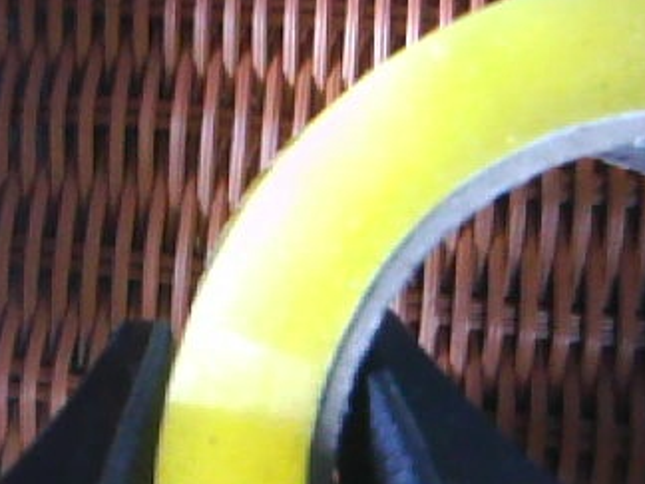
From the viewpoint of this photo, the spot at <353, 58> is 17.8 cm away.
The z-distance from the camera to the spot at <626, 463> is 17.7 cm.
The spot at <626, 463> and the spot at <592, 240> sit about 3.8 cm from each other.
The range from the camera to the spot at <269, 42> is 18.1 cm.
